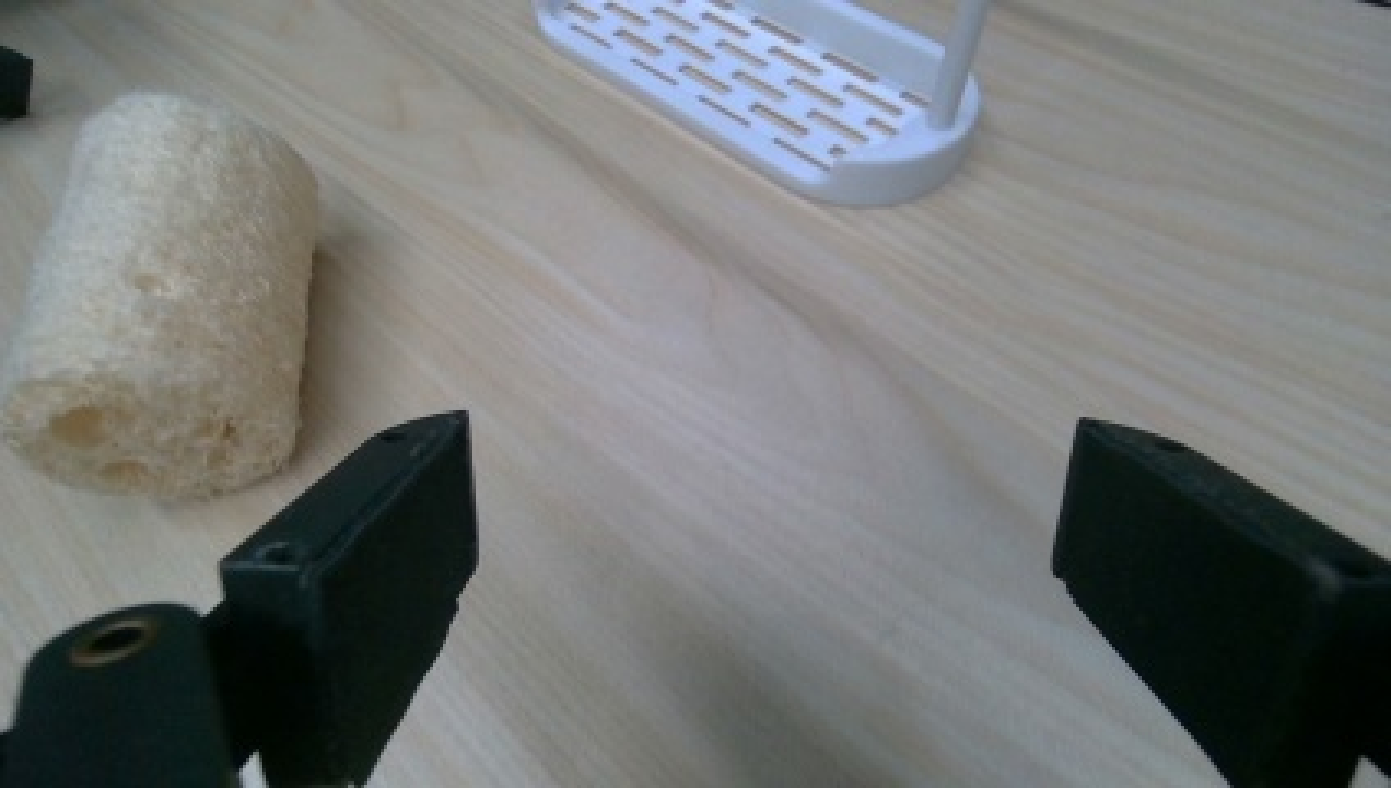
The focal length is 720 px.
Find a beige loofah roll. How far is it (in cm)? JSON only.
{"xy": [155, 349], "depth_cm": 13.1}
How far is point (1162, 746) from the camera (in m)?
0.128
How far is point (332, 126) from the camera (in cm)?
23.2
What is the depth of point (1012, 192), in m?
0.204
